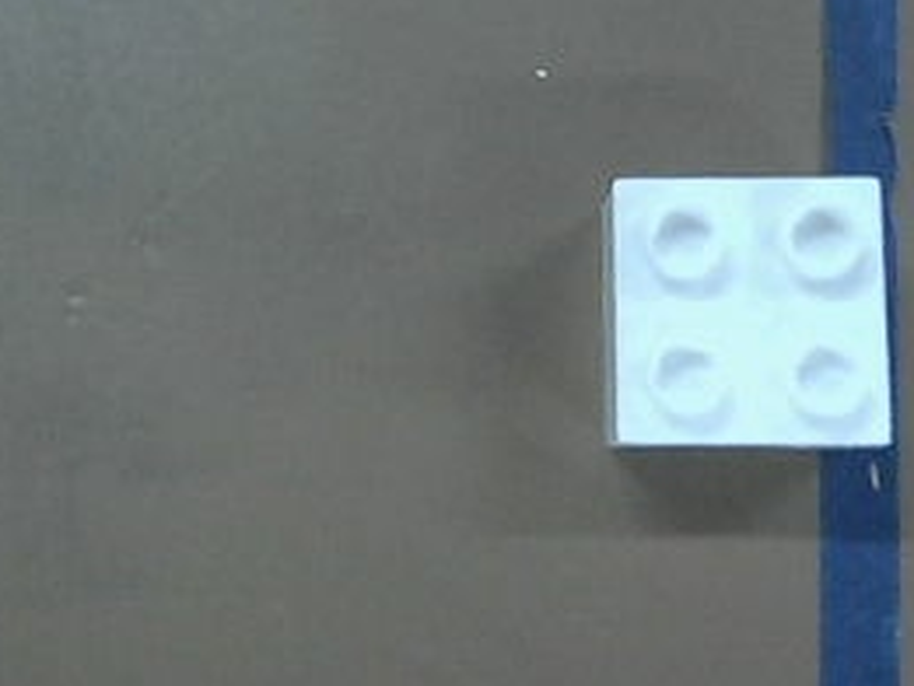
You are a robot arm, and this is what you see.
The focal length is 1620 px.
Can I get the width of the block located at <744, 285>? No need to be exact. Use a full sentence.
The width of the block located at <744, 285> is 3 cm.

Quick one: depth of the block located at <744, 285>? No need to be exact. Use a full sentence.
From the viewpoint of this photo, the block located at <744, 285> is 19 cm away.

